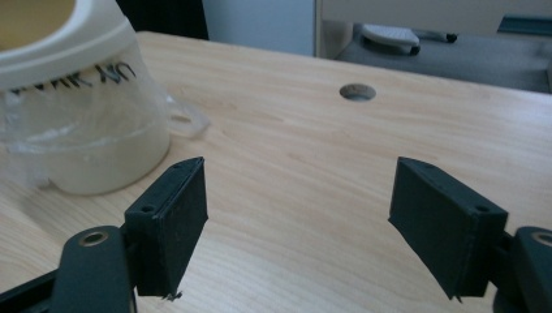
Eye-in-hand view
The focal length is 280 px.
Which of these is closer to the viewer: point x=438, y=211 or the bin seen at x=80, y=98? Point x=438, y=211
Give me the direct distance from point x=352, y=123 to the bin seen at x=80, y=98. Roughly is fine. ~27 cm
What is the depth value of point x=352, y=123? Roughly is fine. ~34 cm
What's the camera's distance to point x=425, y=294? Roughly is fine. ~19 cm
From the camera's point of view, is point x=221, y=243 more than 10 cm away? Yes
